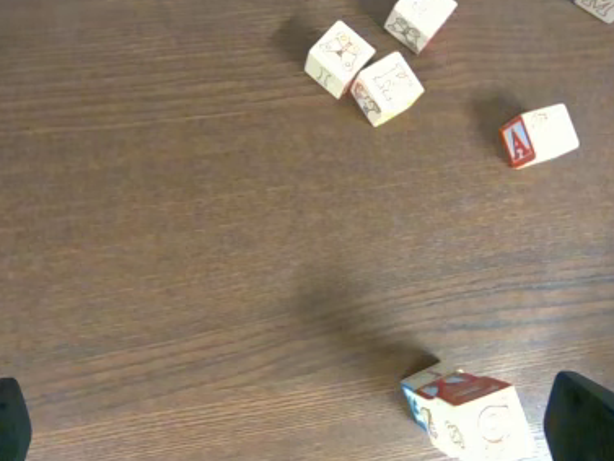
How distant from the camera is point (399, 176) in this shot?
352mm

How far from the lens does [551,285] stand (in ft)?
1.157

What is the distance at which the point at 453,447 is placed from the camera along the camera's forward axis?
0.262 meters

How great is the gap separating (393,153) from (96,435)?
0.253m

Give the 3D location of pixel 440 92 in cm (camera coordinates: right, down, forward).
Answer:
(9.1, -9.5, 36.3)

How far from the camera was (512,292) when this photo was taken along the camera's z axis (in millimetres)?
349

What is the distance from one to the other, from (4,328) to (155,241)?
102 millimetres

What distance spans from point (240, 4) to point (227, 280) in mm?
188

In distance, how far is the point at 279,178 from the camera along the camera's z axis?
0.342m

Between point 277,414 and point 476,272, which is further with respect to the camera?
point 476,272

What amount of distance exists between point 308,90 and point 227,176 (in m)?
0.080

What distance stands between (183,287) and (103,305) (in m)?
0.049

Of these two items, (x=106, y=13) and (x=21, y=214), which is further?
(x=106, y=13)

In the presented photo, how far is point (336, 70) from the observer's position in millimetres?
325

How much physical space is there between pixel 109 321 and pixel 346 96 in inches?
8.22

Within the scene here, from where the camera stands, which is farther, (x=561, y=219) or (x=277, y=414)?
(x=561, y=219)

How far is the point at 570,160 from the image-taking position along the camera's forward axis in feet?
1.205

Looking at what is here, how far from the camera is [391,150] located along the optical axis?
353mm

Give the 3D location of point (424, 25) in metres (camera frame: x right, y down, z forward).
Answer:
(0.075, -0.131, 0.336)

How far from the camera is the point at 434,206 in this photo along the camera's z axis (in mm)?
351

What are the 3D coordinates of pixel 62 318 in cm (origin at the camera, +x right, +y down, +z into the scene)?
(-14.8, 5.3, 31.5)
